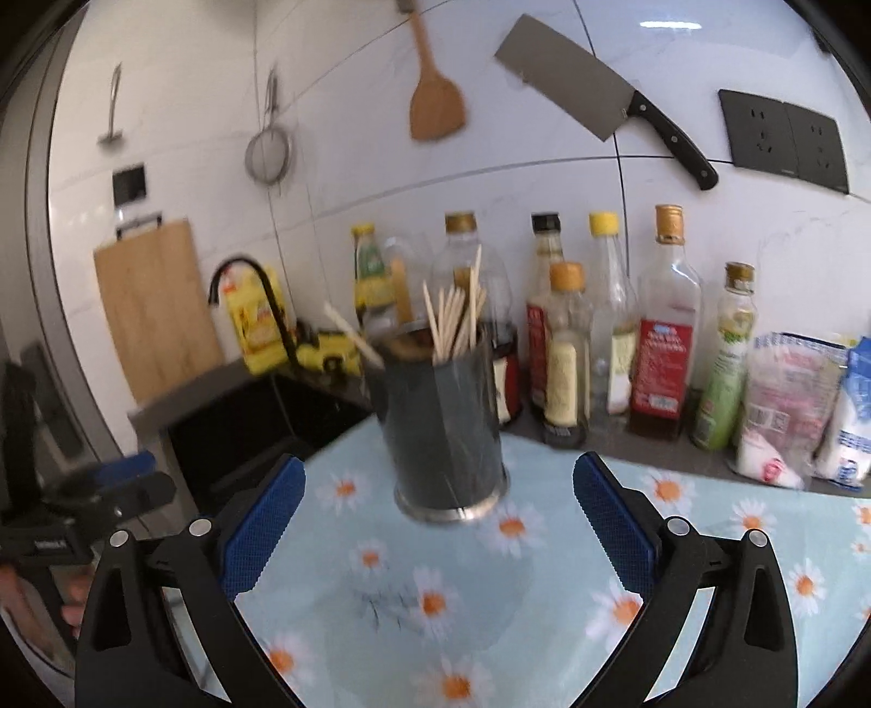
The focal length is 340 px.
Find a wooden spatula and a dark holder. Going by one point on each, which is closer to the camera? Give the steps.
Wooden spatula: pixel (436, 114), depth ≈ 37.4 cm
Dark holder: pixel (436, 414), depth ≈ 24.1 cm
Depths: 24.1 < 37.4
Closer: dark holder
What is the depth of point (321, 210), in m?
0.617
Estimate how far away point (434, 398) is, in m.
0.236
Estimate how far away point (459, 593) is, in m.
0.216
